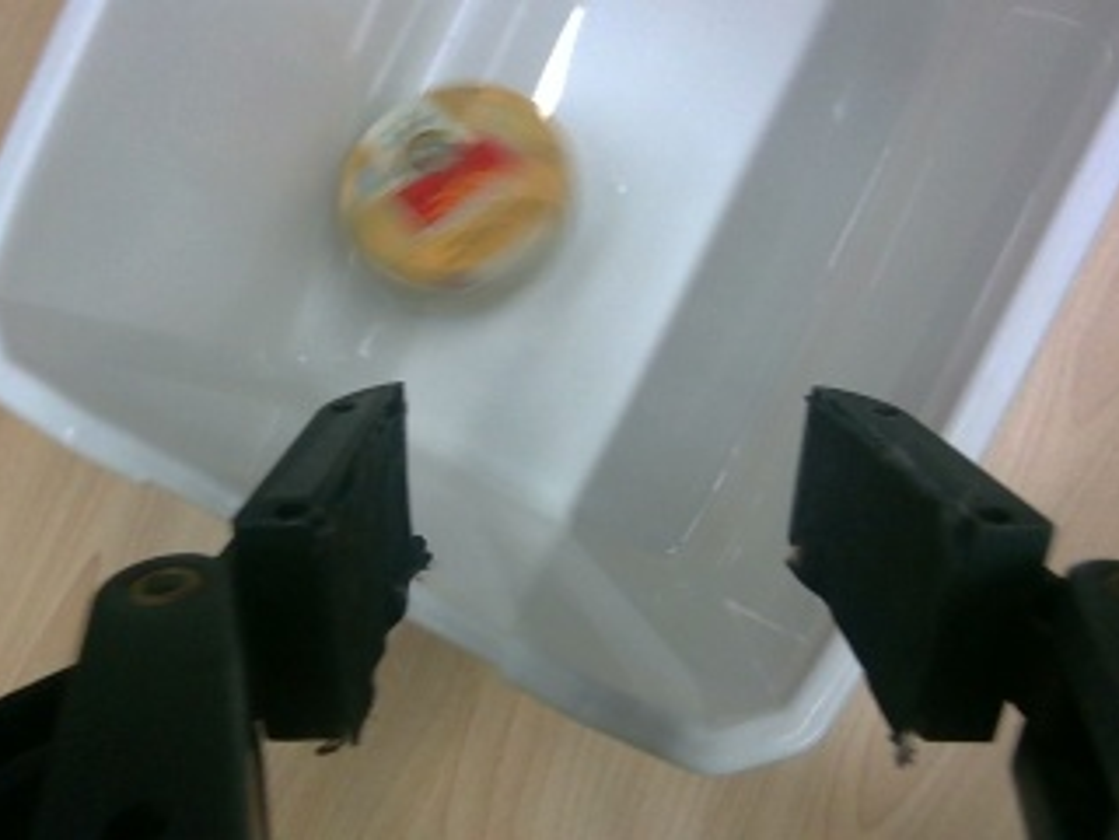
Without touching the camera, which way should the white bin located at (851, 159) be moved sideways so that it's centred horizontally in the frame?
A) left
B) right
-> A)
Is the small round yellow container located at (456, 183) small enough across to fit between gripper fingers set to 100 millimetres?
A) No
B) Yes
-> B)
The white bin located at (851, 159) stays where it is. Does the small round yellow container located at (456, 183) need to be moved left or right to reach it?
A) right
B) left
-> A)
